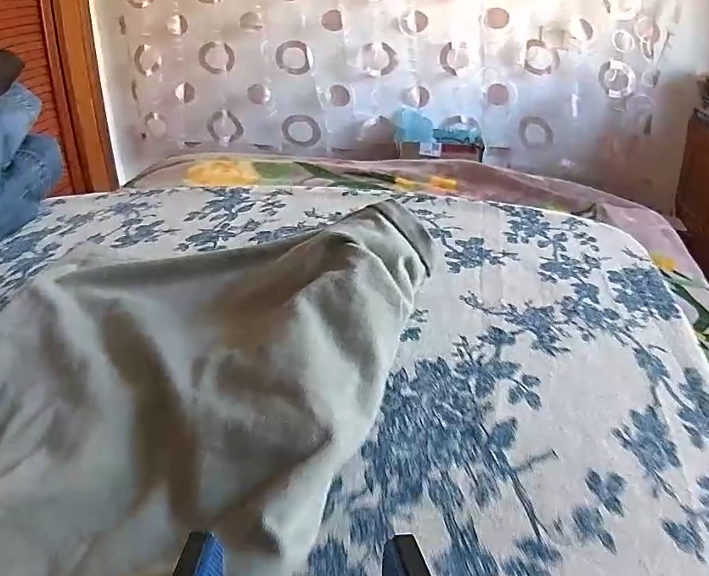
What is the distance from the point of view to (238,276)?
269 millimetres

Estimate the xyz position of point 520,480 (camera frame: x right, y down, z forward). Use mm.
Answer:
(60, 65, 171)

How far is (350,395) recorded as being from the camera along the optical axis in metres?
0.173

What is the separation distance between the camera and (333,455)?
152 mm

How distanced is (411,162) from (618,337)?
1.226 metres

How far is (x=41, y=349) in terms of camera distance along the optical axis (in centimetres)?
22.2

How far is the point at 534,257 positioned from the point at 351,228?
0.479 feet

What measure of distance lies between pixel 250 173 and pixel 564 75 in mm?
1287

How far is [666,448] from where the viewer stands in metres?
0.185

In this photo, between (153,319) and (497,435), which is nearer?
(497,435)

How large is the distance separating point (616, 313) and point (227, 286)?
0.212m

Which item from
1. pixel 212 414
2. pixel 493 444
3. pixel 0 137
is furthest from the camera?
pixel 0 137

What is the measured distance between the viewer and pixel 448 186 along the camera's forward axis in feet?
4.231

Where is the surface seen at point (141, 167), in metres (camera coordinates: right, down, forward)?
(-0.970, -0.607, 2.310)

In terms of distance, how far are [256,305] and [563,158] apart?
200.4cm

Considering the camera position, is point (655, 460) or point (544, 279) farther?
point (544, 279)

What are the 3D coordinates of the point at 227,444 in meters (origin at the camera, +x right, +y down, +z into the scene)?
(-0.040, 0.049, 0.157)

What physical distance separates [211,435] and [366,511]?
2.22 inches

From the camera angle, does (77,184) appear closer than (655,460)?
No

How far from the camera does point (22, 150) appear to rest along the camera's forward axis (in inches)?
15.80

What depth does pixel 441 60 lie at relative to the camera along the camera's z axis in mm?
1916

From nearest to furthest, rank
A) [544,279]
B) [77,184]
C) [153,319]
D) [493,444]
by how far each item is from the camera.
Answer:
[493,444] < [153,319] < [544,279] < [77,184]

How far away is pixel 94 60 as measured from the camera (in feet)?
6.708
